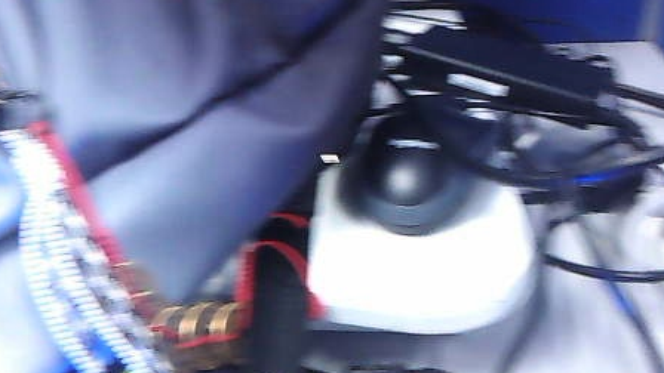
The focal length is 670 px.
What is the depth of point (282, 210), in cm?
30.3
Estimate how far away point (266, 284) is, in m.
0.276
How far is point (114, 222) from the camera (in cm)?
25.1
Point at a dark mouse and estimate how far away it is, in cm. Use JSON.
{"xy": [400, 182], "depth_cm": 30.9}
